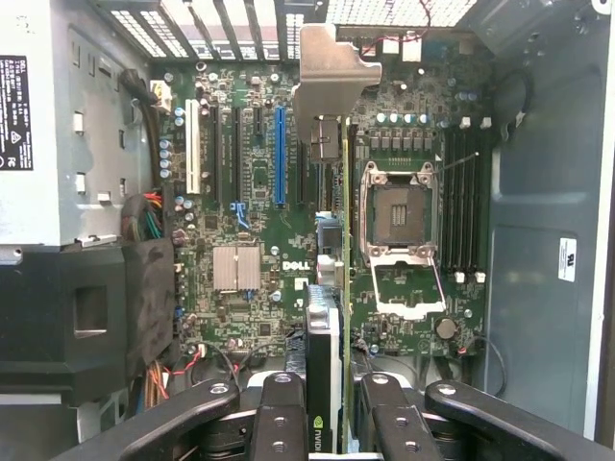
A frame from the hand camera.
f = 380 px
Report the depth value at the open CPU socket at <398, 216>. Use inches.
15 inches
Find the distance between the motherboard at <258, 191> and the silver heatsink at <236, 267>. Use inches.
3 inches
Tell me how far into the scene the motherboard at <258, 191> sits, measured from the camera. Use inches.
14 inches
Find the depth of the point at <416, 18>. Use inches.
12 inches
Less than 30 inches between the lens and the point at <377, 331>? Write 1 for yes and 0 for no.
1
